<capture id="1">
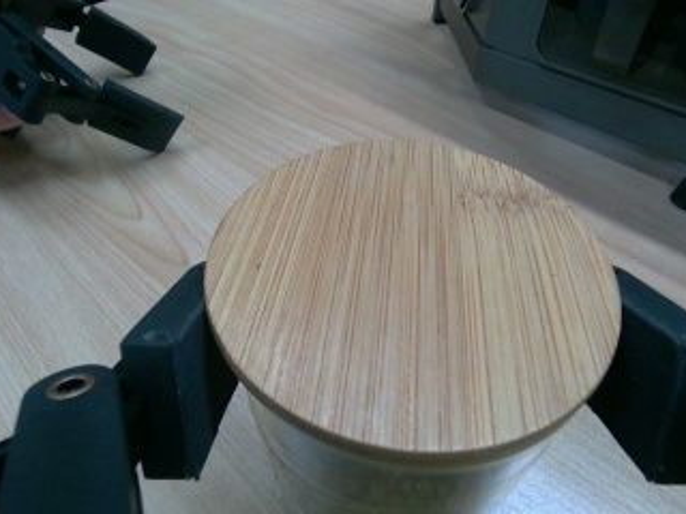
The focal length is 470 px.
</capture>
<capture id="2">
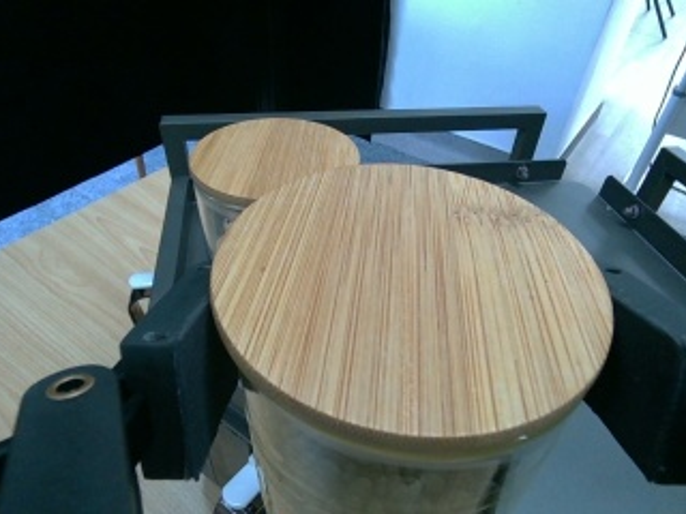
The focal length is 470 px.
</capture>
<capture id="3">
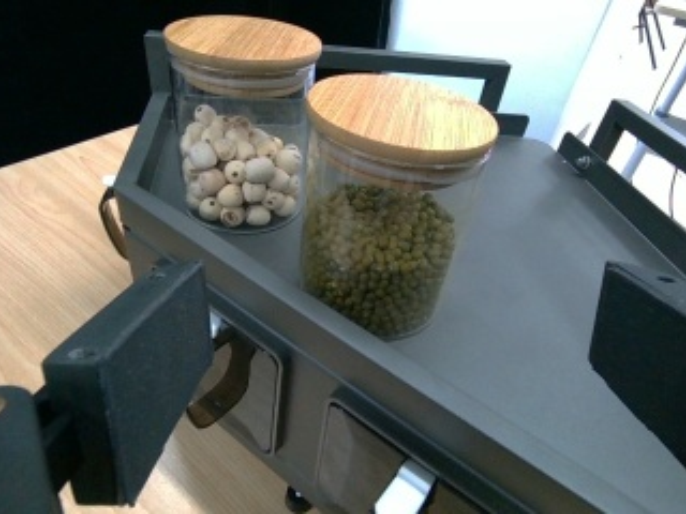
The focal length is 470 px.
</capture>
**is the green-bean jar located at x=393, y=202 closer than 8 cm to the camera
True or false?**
False

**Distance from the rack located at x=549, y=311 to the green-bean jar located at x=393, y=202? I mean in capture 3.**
11 cm

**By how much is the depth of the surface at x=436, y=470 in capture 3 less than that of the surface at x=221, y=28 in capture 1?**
20 cm

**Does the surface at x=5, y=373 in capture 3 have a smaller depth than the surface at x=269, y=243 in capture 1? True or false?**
False

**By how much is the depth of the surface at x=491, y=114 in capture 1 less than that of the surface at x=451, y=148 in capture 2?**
152 cm

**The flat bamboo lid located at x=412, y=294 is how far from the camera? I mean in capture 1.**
6 cm

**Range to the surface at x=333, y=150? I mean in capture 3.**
15 cm

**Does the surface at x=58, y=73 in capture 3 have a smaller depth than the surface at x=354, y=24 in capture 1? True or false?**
False

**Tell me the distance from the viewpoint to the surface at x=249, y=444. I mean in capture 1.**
15 cm

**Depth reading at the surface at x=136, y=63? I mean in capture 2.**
118 cm

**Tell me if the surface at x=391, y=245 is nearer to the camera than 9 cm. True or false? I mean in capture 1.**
True

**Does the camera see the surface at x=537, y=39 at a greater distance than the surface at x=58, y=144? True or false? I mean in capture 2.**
True

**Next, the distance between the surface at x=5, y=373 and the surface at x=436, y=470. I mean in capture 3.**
29 cm

